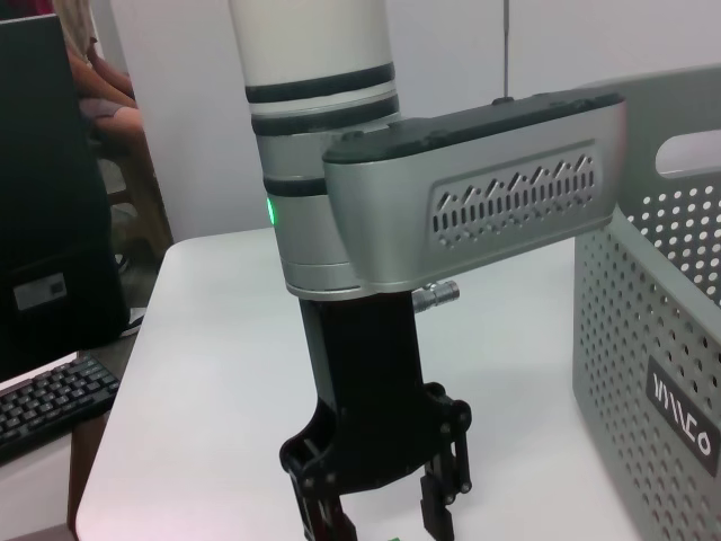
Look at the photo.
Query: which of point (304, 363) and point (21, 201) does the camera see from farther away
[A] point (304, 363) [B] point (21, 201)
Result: B
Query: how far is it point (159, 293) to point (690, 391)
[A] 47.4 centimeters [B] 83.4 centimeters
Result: A
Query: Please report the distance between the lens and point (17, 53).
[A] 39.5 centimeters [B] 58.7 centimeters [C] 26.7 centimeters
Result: B
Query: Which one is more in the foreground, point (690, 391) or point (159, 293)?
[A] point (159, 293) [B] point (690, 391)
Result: B
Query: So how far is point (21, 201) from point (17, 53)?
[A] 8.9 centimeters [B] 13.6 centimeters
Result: B
